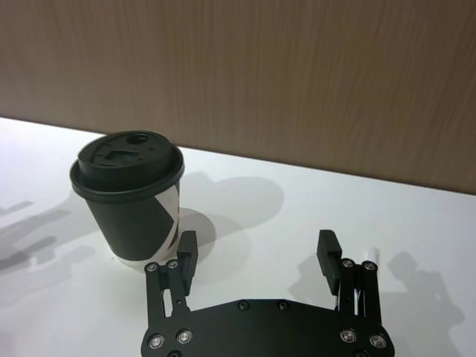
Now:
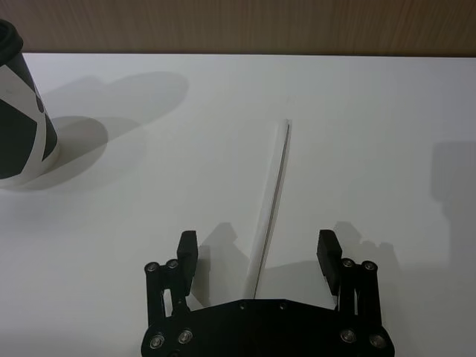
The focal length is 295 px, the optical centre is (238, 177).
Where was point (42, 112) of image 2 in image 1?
[178, 213]
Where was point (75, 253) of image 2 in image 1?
hidden
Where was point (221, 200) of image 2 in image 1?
hidden
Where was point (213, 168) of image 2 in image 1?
[307, 283]
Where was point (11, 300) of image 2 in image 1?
out of view
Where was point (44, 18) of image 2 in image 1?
[173, 122]
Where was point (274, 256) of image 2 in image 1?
out of view
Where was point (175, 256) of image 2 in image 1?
out of view
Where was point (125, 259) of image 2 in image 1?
out of view
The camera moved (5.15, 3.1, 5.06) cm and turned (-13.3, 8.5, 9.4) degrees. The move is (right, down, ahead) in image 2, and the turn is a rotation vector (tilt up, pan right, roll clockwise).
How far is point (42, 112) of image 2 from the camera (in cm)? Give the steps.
Match in image 1: (178, 213)
Lens distortion: small
Corrected for the turn = (178, 213) rotated by (13.3, -8.5, -9.4) degrees = (132, 158)
Parallax in x = 132 − 42 = 90 px
Pixels from centre = 132 − 238 = -106 px
Depth = (focal length × move right − pixels from centre × move ahead) / parallax = (295 × 5.15 − (-106) × 5.06) / 90 = (1519.25 − (-536.36)) / 90 = 2055.61 / 90 = 22.8 cm
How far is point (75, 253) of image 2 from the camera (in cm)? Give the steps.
Match in image 1: hidden, so can't triangulate
Estimated depth ≈ 18.9 cm
